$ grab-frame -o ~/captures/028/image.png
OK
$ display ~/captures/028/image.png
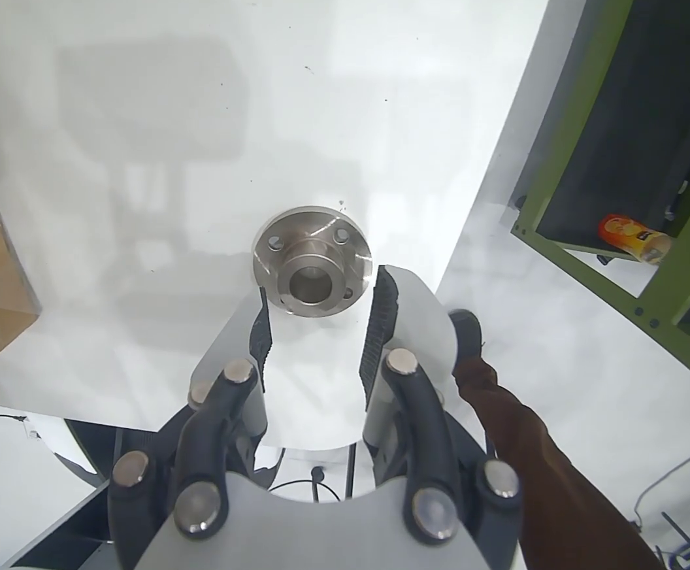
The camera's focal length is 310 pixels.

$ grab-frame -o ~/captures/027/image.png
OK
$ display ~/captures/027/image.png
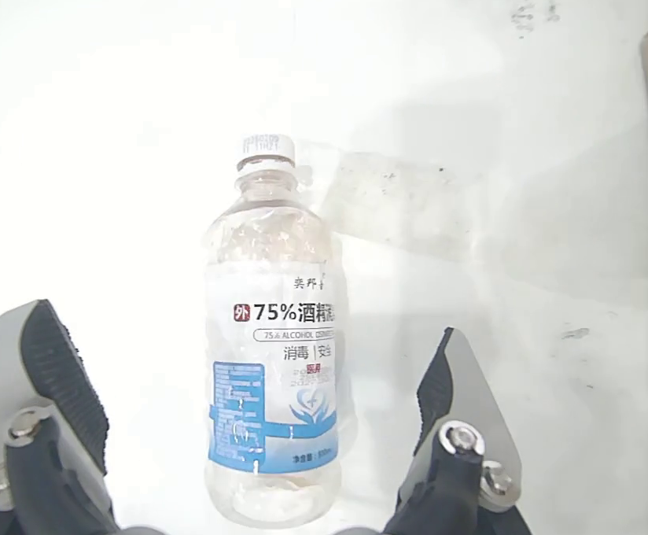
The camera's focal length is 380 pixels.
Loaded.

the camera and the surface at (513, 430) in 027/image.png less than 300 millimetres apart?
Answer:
yep
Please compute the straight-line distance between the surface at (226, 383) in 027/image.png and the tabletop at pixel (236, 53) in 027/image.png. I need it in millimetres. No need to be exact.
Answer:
198 millimetres
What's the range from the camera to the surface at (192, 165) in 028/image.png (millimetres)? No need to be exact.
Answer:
129 millimetres
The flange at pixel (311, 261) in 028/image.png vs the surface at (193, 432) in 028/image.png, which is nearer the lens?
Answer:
the surface at (193, 432) in 028/image.png
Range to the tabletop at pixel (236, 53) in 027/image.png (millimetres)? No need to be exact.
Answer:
235 millimetres
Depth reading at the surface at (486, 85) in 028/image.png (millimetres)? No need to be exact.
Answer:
118 millimetres
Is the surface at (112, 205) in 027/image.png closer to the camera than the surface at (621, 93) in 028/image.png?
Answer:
yep
